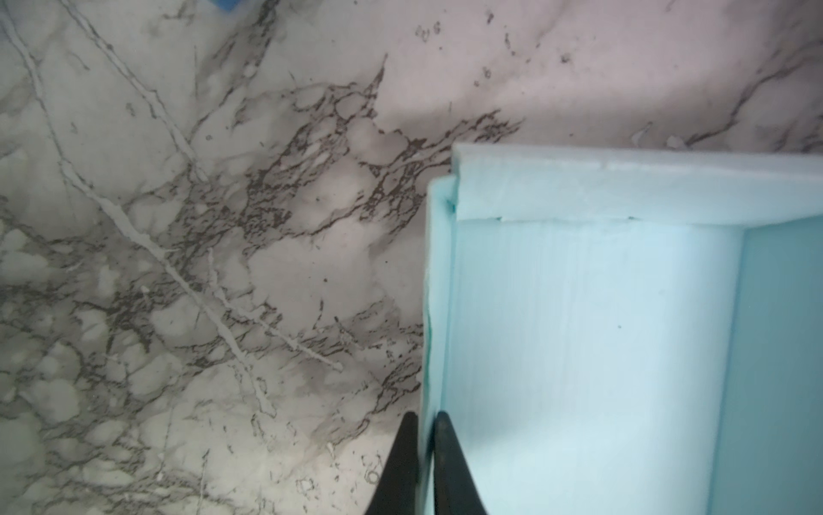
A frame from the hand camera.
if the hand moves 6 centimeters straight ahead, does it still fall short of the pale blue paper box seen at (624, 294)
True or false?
False.

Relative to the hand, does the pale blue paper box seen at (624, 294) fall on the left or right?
Right.

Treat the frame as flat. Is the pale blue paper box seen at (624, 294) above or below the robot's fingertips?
Above.

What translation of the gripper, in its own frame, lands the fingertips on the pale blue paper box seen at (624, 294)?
Right by 7.2 centimeters, up by 3.3 centimeters, forward by 2.5 centimeters.

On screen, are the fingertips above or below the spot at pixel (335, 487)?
Above.

